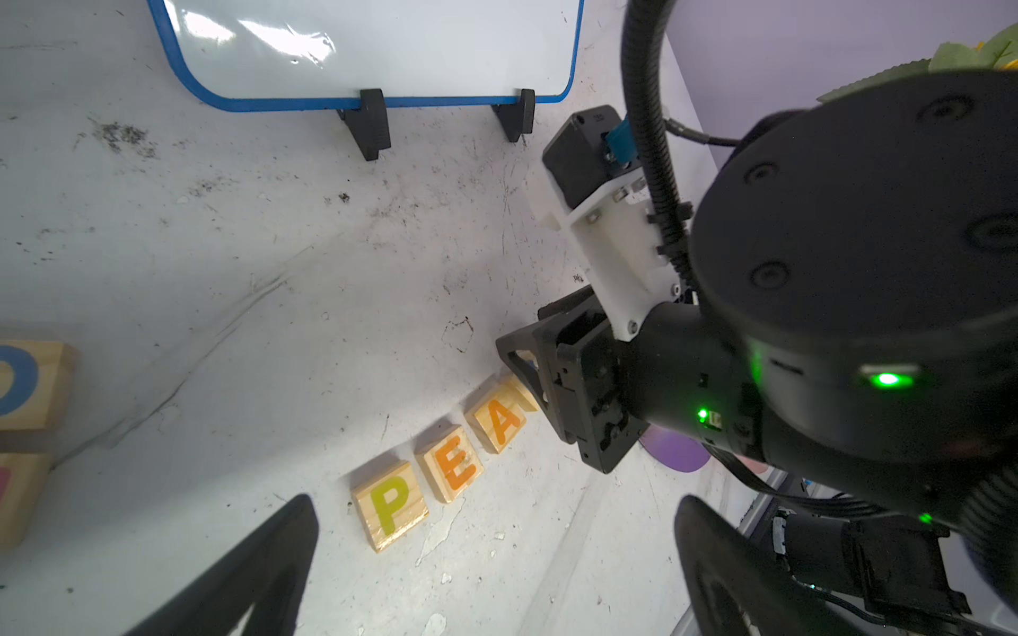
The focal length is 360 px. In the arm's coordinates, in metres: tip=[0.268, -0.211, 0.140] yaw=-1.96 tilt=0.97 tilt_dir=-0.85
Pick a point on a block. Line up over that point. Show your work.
Block: at (390, 497)
Spot straight below the gripper: (384, 488)
Error right in the picture ≈ 0.004 m
Error up in the picture ≈ -0.004 m
Picture right, in the arm's axes = (cos(yaw), sin(yaw)) = (cos(-1.96), sin(-1.96)) = (-0.379, -0.925)
Picture up, in the arm's axes = (-sin(yaw), cos(yaw)) = (0.925, -0.379)
Move = error right × picture right + error up × picture up = 0.004 × (-0.379, -0.925) + (-0.004) × (0.925, -0.379) = (-0.005, -0.002) m
New position = tip + move = (0.268, -0.211) + (-0.005, -0.002) = (0.263, -0.213) m
Length of the move = √((-0.005)² + (-0.002)²) = 0.005 m
Lined up before moving (within 0.02 m)? 0.005 < 0.02, so yes
